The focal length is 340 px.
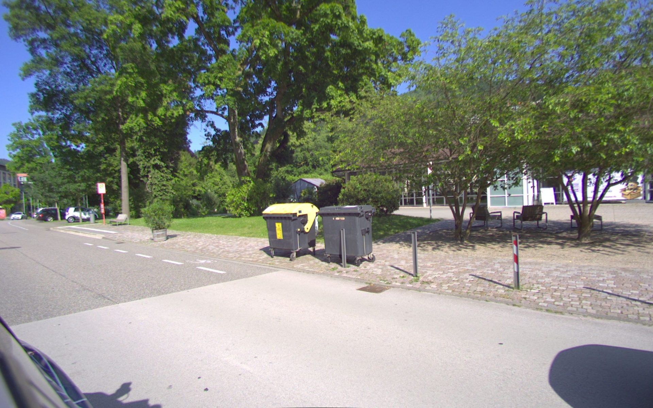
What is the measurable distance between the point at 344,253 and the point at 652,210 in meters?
14.5

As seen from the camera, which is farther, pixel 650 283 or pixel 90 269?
pixel 90 269

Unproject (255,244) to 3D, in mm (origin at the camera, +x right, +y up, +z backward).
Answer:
(-2345, -1458, -12145)

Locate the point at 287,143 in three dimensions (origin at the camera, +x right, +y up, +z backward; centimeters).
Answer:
(-277, 463, -2754)

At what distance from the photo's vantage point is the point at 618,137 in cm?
668

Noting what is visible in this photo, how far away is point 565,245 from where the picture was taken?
8.27 m

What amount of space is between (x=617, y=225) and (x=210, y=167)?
73.2ft

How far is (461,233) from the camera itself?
11.4 metres

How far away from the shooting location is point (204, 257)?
10235 millimetres

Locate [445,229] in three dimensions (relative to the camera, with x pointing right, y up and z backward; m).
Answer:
(4.53, -0.96, -12.44)

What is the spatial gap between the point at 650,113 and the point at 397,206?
9666 mm

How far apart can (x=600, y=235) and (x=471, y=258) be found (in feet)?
14.8

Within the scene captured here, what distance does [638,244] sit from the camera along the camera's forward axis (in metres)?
7.80

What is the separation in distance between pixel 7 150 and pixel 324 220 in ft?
246

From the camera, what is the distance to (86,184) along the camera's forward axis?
31191mm

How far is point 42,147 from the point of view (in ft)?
198

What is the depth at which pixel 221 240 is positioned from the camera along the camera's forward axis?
544 inches

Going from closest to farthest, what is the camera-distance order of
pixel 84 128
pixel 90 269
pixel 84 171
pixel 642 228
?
pixel 90 269
pixel 642 228
pixel 84 128
pixel 84 171

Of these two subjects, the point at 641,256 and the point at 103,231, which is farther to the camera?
the point at 103,231

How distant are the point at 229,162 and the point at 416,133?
2045cm

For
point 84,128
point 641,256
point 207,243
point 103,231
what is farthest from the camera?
point 84,128

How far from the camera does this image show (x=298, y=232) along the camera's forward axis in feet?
29.3

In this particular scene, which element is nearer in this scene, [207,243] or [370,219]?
[370,219]
